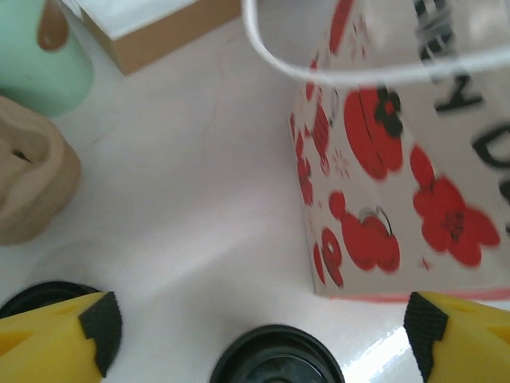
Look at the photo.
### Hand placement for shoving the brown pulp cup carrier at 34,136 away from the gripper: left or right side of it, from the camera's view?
Right.

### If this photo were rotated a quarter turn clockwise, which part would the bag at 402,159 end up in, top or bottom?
Bottom.

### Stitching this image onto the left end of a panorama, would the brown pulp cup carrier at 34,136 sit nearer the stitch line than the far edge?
No.

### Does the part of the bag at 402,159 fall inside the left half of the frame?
No.

